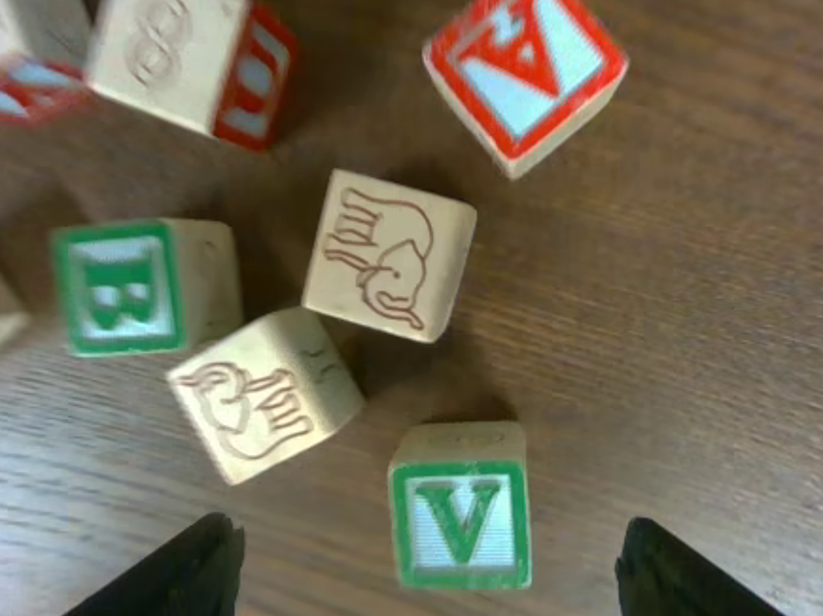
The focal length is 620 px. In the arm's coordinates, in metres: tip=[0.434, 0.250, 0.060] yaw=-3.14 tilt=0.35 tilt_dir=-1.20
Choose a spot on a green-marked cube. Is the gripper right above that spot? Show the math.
Green-marked cube: pixel (458, 479)
Spot straight below the gripper: (449, 465)
Offset right in the picture ≈ 0.002 m
Offset up in the picture ≈ -0.003 m
Picture right, in the arm's axes = (cos(yaw), sin(yaw)) = (cos(-3.14), sin(-3.14)) = (-1.000, -0.002)
Picture up, in the arm's axes = (-sin(yaw), cos(yaw)) = (0.002, -1.000)
Move = offset right × picture right + offset up × picture up = 0.002 × (-1.000, -0.002) + (-0.003) × (0.002, -1.000) = (-0.002, 0.003) m
New position = tip + move = (0.434, 0.250) + (-0.002, 0.003) = (0.432, 0.253) m
Length of the move = √((-0.002)² + 0.003²) = 0.004 m
Lined up (within 0.02 m)? 0.004 < 0.02, so yes
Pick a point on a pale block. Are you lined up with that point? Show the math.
Pale block: pixel (396, 231)
Spot straight below the gripper: (449, 465)
Offset right in the picture ≈ -0.012 m
Offset up in the picture ≈ 0.050 m
Picture right, in the arm's axes = (cos(yaw), sin(yaw)) = (cos(-3.14), sin(-3.14)) = (-1.000, -0.002)
Picture up, in the arm's axes = (-sin(yaw), cos(yaw)) = (0.002, -1.000)
Move = offset right × picture right + offset up × picture up = -0.012 × (-1.000, -0.002) + 0.050 × (0.002, -1.000) = (0.012, -0.050) m
New position = tip + move = (0.434, 0.250) + (0.012, -0.050) = (0.446, 0.200) m
Length of the move = √(0.012² + (-0.050)²) = 0.051 m
Lined up (within 0.02 m)? 0.051 ≥ 0.02, so no
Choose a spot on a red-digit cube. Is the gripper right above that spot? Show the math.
Red-digit cube: pixel (526, 61)
Spot straight below the gripper: (449, 465)
Offset right in the picture ≈ 0.014 m
Offset up in the picture ≈ 0.083 m
Picture right, in the arm's axes = (cos(yaw), sin(yaw)) = (cos(-3.14), sin(-3.14)) = (-1.000, -0.002)
Picture up, in the arm's axes = (-sin(yaw), cos(yaw)) = (0.002, -1.000)
Move = offset right × picture right + offset up × picture up = 0.014 × (-1.000, -0.002) + 0.083 × (0.002, -1.000) = (-0.014, -0.083) m
New position = tip + move = (0.434, 0.250) + (-0.014, -0.083) = (0.420, 0.167) m
Length of the move = √((-0.014)² + (-0.083)²) = 0.084 m
Lined up (within 0.02 m)? 0.084 ≥ 0.02, so no
